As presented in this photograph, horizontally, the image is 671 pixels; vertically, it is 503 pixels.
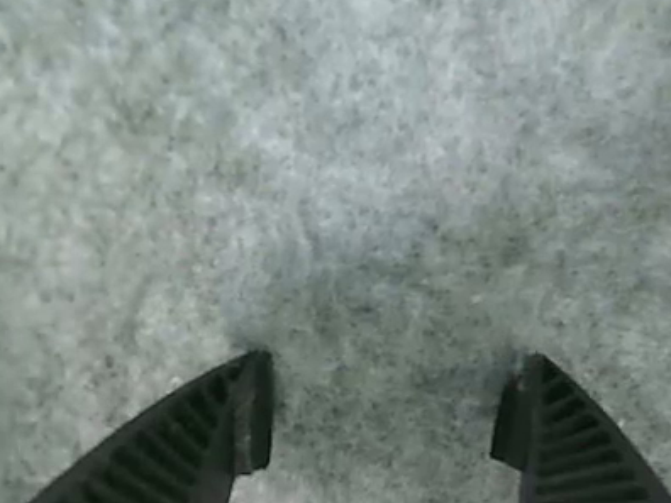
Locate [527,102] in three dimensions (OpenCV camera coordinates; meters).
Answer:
(0.028, -0.022, 0.113)

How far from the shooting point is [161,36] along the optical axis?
0.11 meters

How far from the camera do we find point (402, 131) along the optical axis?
0.11 metres

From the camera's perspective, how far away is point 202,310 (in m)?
0.12

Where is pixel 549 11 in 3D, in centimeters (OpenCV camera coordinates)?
(3.1, -3.5, 11.0)

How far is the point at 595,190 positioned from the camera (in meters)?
0.12

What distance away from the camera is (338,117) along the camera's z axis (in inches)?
4.37

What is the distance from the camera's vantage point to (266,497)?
12.5 cm

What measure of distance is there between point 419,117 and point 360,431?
0.05 m

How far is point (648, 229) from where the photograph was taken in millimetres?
120

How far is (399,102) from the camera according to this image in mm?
111

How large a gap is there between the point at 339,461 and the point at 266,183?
0.05 metres

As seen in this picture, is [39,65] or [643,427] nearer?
[39,65]

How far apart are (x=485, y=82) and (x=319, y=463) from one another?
0.214ft

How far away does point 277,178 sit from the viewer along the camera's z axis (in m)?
0.11

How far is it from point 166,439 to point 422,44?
6.5cm

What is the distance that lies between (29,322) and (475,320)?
0.07 metres

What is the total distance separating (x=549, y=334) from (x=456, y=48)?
0.05 m

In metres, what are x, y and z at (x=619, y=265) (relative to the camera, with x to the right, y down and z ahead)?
(0.045, 0.002, 0.121)
